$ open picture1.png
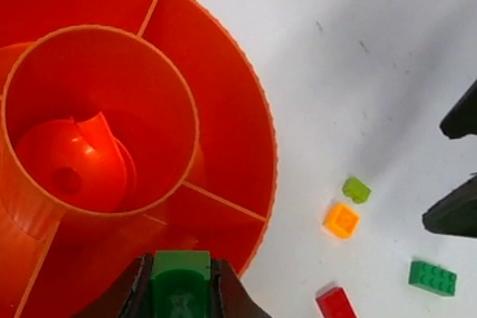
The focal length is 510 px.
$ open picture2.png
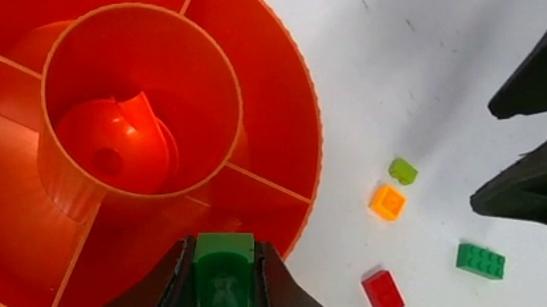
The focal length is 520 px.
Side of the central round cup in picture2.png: left.
